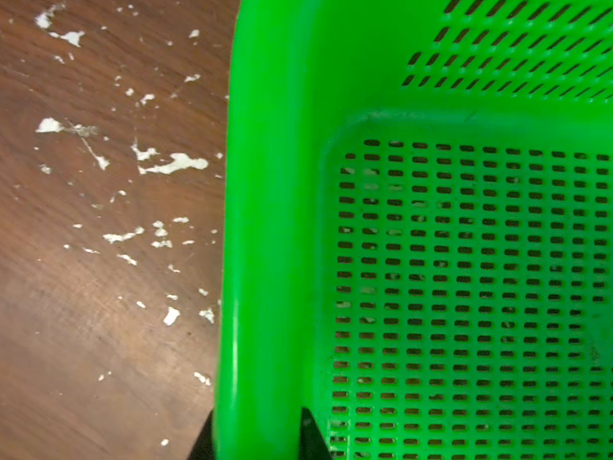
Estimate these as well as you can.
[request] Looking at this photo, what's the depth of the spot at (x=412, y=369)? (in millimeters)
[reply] 167 millimeters
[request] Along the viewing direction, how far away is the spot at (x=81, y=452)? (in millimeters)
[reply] 156 millimeters
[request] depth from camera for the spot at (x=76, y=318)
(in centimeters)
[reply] 15.6 centimeters
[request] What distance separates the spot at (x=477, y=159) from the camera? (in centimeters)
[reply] 17.5 centimeters
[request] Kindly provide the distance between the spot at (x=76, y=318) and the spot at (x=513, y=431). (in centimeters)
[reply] 22.2 centimeters
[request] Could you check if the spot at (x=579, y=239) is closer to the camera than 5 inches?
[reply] no
